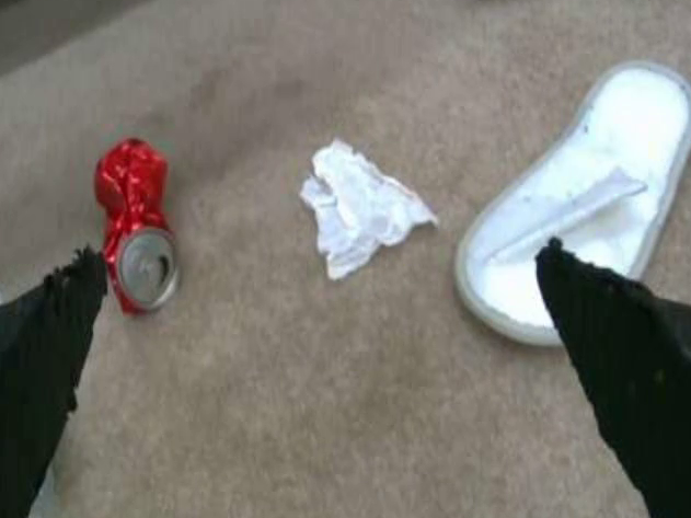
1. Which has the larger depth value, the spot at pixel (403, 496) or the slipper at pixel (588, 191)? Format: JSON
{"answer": "slipper at pixel (588, 191)"}
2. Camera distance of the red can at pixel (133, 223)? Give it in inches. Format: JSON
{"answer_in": 16.0}
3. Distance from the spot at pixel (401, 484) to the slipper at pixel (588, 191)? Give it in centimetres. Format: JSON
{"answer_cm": 22.1}
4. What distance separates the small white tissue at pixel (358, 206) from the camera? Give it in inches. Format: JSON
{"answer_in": 17.7}
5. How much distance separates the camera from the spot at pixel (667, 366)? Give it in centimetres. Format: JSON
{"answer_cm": 9.4}
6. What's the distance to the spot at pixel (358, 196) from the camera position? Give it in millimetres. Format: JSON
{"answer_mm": 454}
